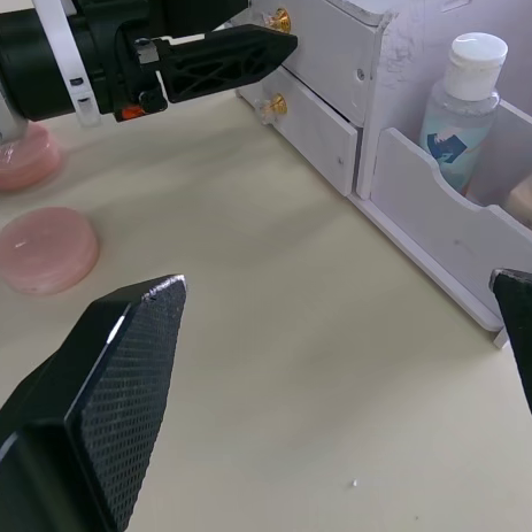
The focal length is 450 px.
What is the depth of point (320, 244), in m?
0.268
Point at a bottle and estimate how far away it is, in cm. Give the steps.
Pixel: (463, 100)
Edge pixels: (441, 170), (486, 34)
Span in pixels = √((486 - 441)² + (170 - 34)²) = 143 px
True span ≈ 6.2 cm
Distance = focal length · true span / span in pixels = 450 · 6.2 / 143 = 19.5 cm
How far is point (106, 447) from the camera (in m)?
0.063
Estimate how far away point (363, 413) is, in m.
0.205
